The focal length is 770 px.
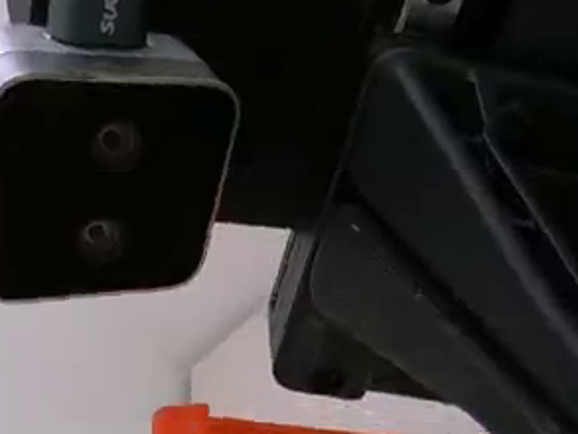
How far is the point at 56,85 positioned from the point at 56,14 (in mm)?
14

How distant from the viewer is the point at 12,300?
12.9 cm

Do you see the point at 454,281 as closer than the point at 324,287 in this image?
Yes

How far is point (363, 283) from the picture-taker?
0.13 meters

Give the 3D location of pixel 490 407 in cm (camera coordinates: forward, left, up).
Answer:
(10.0, -2.5, -2.4)

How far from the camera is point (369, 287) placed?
0.409ft

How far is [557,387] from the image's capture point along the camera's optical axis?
3.62 inches

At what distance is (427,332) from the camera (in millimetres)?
112

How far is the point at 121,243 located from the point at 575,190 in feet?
0.24

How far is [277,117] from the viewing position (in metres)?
0.15

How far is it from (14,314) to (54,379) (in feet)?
0.30

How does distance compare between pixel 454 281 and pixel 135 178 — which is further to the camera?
pixel 135 178

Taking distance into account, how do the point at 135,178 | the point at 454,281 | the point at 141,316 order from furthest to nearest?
1. the point at 141,316
2. the point at 135,178
3. the point at 454,281

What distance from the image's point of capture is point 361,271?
0.414 feet

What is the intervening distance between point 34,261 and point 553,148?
0.09m

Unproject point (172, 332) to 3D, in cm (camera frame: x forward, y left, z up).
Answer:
(104.0, 16.0, -15.8)

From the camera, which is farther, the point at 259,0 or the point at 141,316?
the point at 141,316

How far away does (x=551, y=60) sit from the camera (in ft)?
0.45

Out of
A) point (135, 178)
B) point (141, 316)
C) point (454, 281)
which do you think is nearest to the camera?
point (454, 281)

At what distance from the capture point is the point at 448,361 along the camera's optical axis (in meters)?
0.11

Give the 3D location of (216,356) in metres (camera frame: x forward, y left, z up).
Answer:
(1.034, 0.100, -0.188)

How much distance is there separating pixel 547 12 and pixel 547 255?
5.1 centimetres
